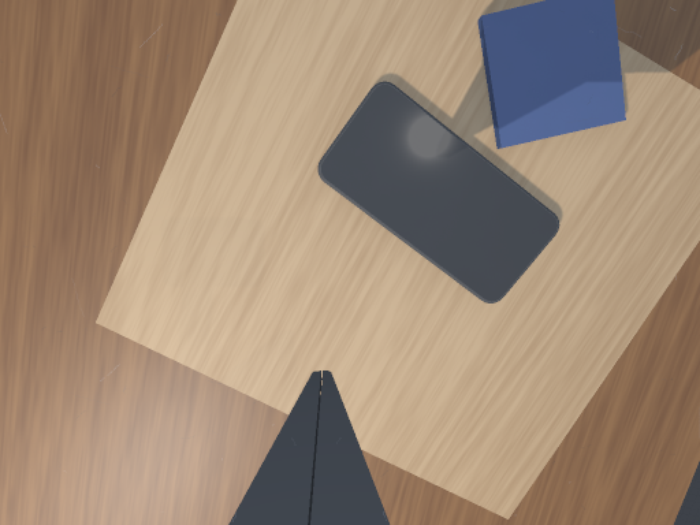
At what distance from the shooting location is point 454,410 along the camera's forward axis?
0.288 metres

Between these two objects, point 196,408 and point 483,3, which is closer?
point 483,3

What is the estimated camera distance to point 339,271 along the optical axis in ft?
0.885

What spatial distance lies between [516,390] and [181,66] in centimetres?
29.2

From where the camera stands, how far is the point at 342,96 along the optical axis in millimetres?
250

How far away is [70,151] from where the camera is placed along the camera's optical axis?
10.06 inches

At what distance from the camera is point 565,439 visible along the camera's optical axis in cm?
29.2

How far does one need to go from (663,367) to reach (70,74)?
41.4cm

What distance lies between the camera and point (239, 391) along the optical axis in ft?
0.934

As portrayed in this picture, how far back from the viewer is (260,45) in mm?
245

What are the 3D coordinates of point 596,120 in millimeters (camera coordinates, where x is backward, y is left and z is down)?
(-246, -143, -82)

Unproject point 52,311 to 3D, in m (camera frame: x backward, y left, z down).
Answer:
(-0.274, 0.192, 0.031)

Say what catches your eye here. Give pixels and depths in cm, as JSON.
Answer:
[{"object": "tile", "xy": [551, 69], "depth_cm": 24.1}, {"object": "phone", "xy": [436, 193], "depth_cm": 25.3}]

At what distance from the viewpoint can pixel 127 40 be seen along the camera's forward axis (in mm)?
244

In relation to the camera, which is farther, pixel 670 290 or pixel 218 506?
pixel 218 506

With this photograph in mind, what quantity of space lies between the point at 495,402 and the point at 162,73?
295 mm

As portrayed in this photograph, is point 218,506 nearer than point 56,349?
No

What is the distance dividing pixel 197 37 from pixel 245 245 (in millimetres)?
123
